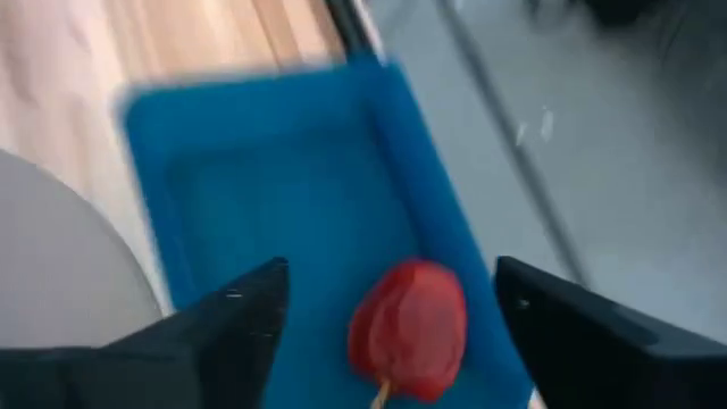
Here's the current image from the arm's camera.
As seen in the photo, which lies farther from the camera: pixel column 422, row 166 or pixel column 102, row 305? pixel column 422, row 166
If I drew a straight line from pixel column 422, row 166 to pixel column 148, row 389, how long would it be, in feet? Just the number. 0.9
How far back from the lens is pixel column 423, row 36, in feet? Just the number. 5.0
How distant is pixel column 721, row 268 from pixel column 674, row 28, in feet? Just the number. 4.3
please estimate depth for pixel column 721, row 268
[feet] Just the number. 5.5
